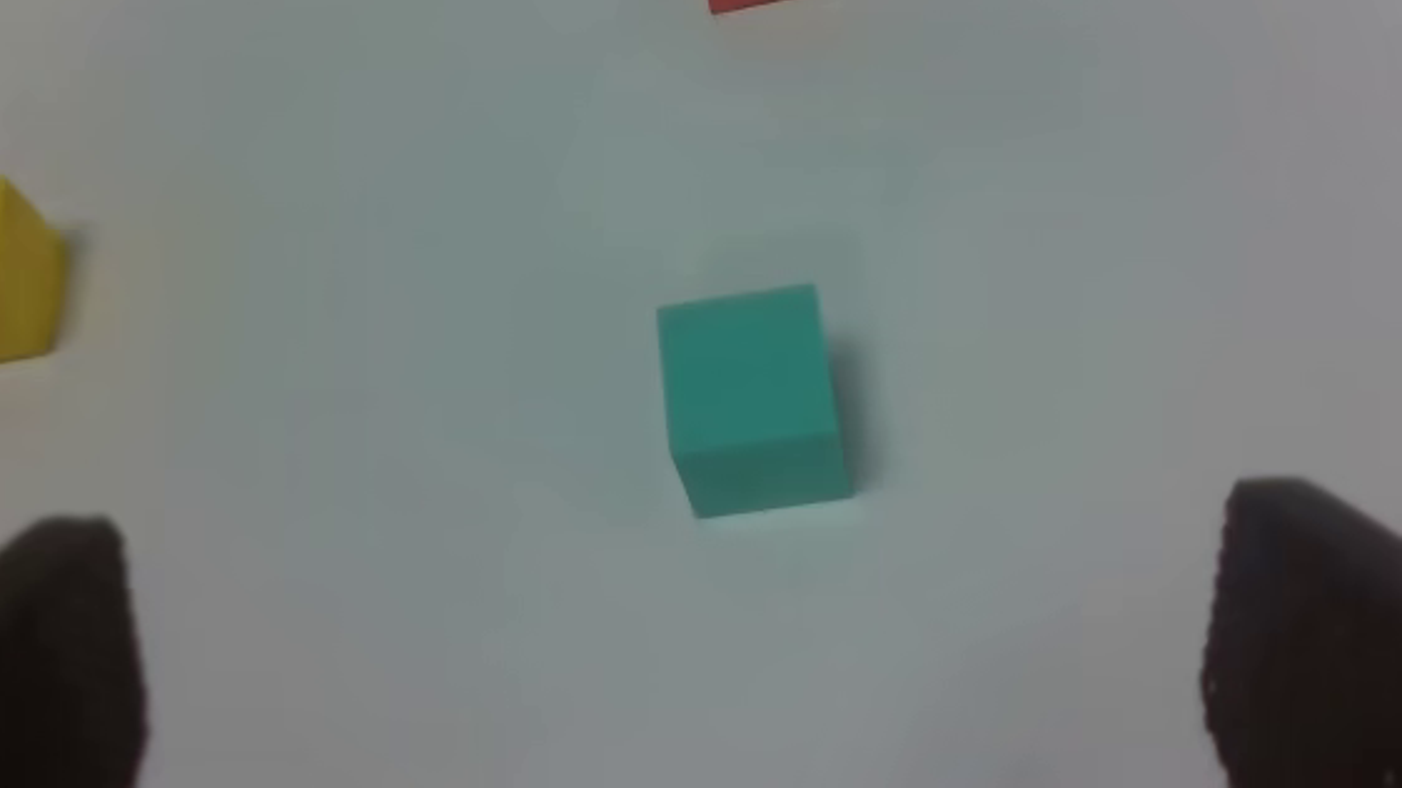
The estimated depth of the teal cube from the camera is 34.9 centimeters.
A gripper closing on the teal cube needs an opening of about 4.0 centimeters.
